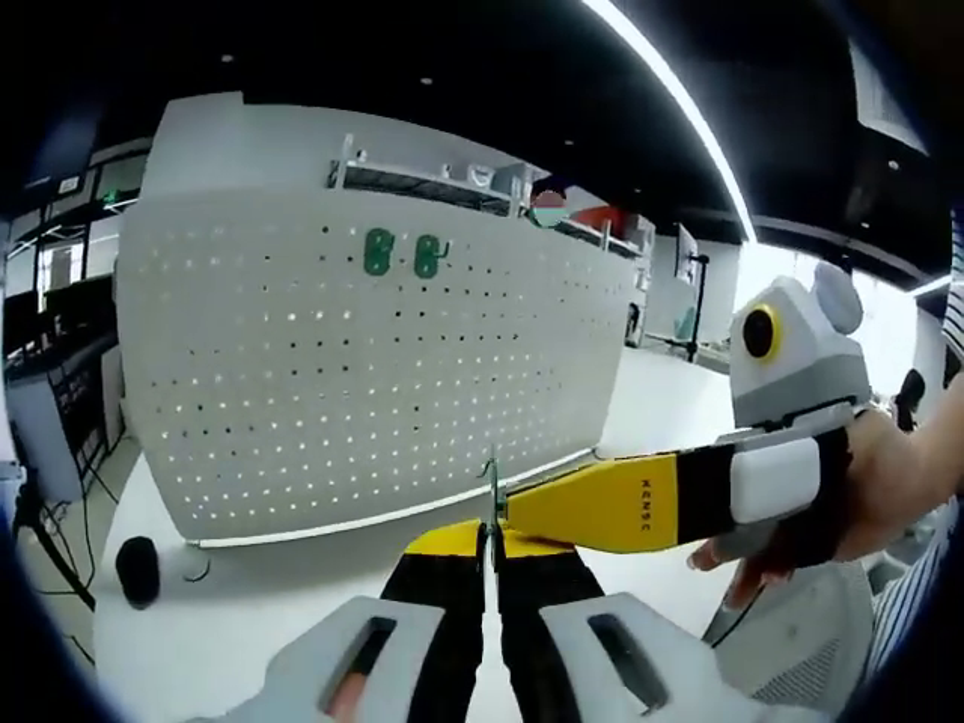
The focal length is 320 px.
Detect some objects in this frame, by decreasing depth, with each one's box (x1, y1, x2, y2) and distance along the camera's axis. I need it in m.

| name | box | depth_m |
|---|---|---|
| metal shelf | [327, 161, 642, 259] | 1.984 |
| green pegboard holder | [414, 235, 450, 279] | 0.297 |
| green pegboard holder | [365, 227, 395, 276] | 0.268 |
| white pegboard | [117, 190, 633, 541] | 0.255 |

